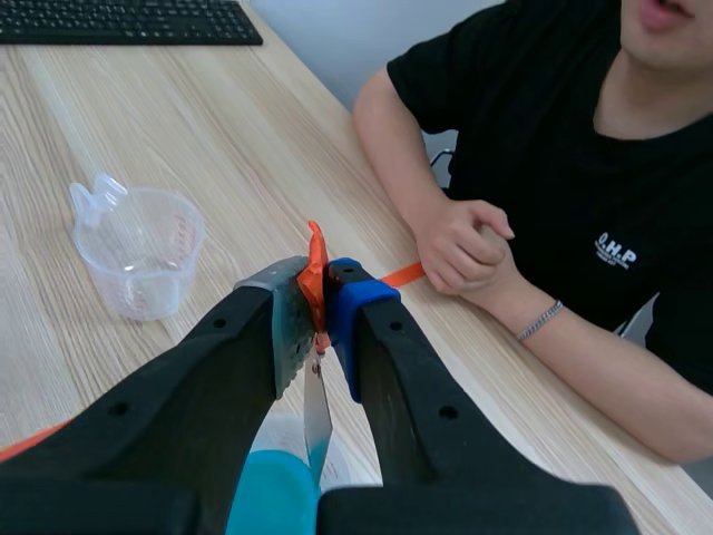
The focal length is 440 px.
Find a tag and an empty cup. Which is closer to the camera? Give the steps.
Tag: at (314, 282), depth ≈ 11.9 cm
Empty cup: at (137, 251), depth ≈ 40.4 cm
Compare the depths: 11.9 < 40.4
Closer to the camera: tag
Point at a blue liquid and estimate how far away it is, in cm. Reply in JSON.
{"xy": [273, 495], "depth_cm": 32.0}
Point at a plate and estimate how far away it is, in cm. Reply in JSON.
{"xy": [283, 433], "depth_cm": 36.7}
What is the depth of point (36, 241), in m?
0.399
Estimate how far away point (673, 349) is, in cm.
46.9
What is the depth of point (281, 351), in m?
0.109
